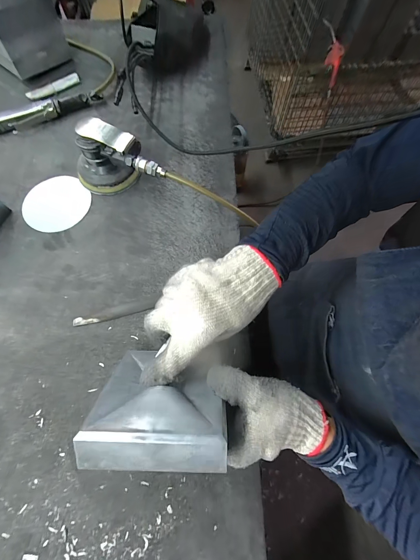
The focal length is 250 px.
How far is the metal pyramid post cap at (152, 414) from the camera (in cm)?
26.1
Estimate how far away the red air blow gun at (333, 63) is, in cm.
98.2
